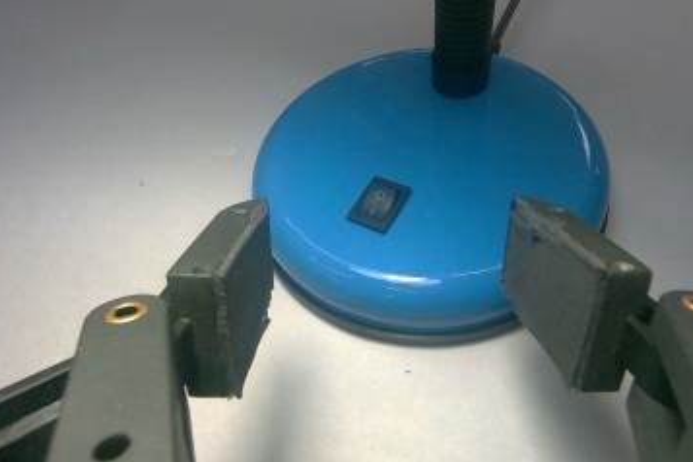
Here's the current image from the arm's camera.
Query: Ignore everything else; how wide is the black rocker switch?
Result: 15 mm
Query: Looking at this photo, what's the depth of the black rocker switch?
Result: 146 mm
